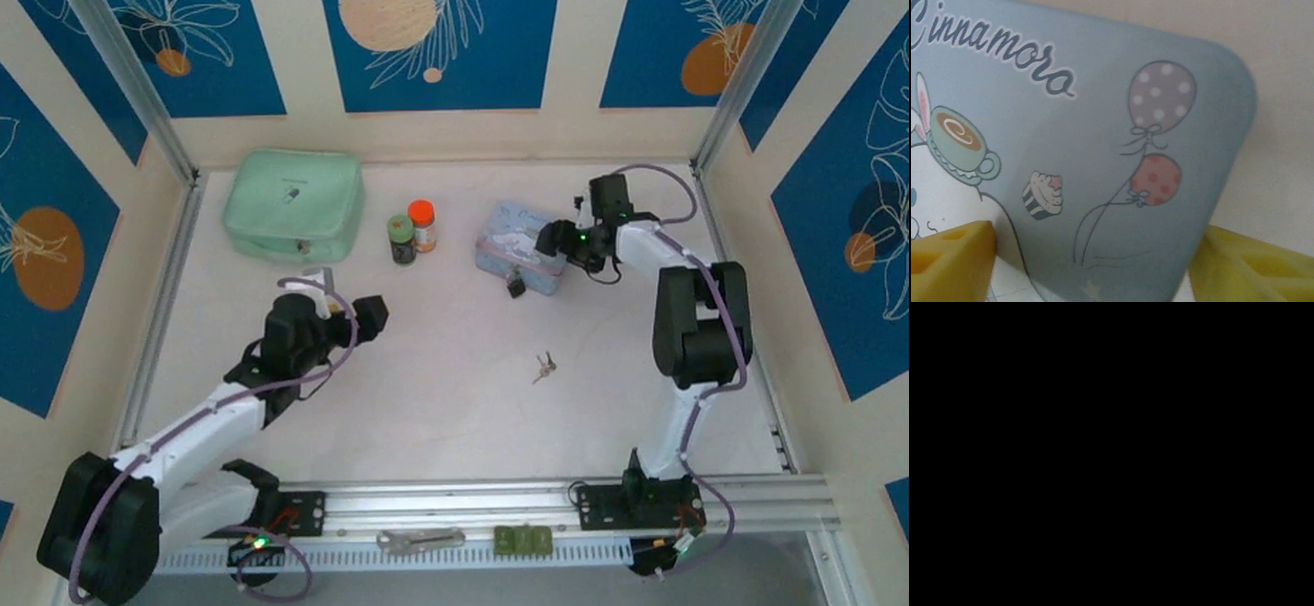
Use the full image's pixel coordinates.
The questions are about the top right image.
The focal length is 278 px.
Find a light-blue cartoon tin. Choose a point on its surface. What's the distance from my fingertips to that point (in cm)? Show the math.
Where the fingertips would meet: at (1090, 237), depth ≈ 9.4 cm
Light-blue cartoon tin: at (1075, 110), depth ≈ 7.4 cm
Ahead = object depth - fingertip depth = 7.4 - 9.4 = -2.0 cm
Right of the fingertips ≈ -0.4 cm
Down from the fingertips ≈ -4.1 cm
Total distance = √(ahead² + right² + down²) = √((-2.0)² + (-0.4)² + (-4.1)²) = 4.6 cm
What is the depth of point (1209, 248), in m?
0.077
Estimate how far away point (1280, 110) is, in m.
0.115
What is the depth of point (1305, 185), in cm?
11.2
